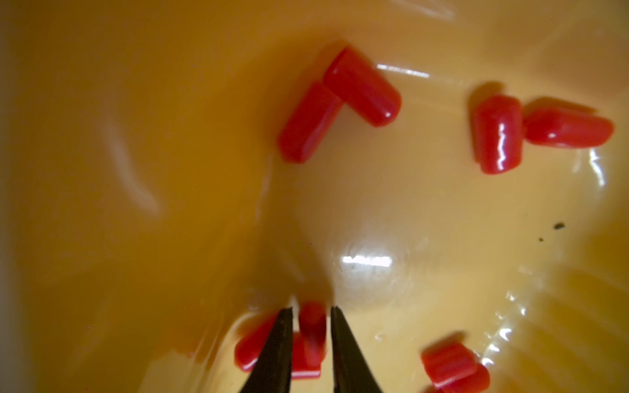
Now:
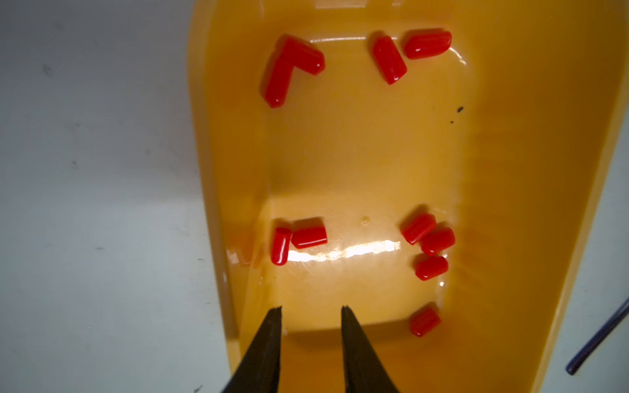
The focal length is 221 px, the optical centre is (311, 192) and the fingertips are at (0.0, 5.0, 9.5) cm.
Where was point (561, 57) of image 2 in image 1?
out of view
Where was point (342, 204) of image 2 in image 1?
[353, 312]
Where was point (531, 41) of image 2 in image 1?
out of view
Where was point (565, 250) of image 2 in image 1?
out of view
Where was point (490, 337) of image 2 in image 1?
out of view
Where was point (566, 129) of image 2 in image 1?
out of view
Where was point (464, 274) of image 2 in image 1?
out of view
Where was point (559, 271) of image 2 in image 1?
out of view
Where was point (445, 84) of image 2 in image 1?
[555, 189]
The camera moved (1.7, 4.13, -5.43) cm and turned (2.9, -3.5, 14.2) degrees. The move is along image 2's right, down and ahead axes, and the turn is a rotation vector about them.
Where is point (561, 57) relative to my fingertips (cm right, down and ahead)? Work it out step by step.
Match in image 1: out of view, so can't triangulate
Depth ≈ 10.1 cm
Right of the camera ≈ 11.5 cm
Down from the camera ≈ -5.8 cm
Offset = (right, down, depth) − fingertips = (11.5, -5.8, 10.1) − (0.0, 5.0, 9.5) = (11.5, -10.8, 0.6) cm
Between the fingers? no
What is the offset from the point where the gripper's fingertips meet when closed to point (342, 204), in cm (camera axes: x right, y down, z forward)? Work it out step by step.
Match in image 1: (353, 312)
Lens distortion: small
Without the rotation = (353, 312) rotated by (-2.9, 3.5, -14.2) degrees = (400, 313)
Shift in y = 313 − 204 = 109 px
Pixels from centre = 313 − 192 = 121 px
Depth = (focal length × move down − pixels from centre × move ahead) ÷ shift = (221 × 4.13 − 121 × (-5.43)) ÷ 109 = (912.73 − (-657.03)) ÷ 109 = 1569.76 ÷ 109 = 14.4 cm
Right of the camera = (x − centre x) × depth ÷ focal length = (342 − 311) × 14.4 ÷ 221 = 2.0 cm
Down from the camera = (y − centre y) × depth ÷ focal length = (204 − 192) × 14.4 ÷ 221 = 0.8 cm
Offset = (right, down, depth) − fingertips = (2.0, 0.8, 14.4) − (0.0, 5.0, 9.5) = (2.0, -4.2, 4.9) cm
Between the fingers? no
